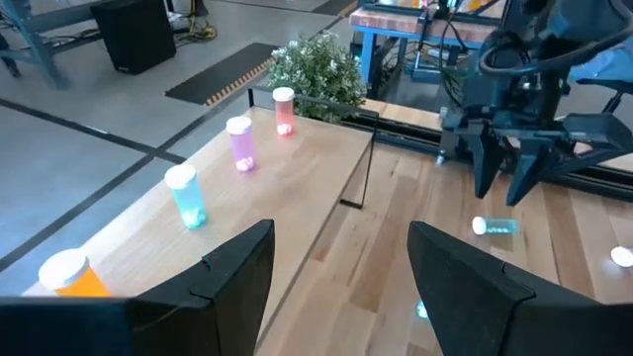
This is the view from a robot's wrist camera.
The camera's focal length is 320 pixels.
The distance from the fingertips to the white cap at (x=64, y=267) is 21.1 cm.
The distance separating the translucent pink bottle at (x=282, y=93) from the fingertips is 33.9 cm.
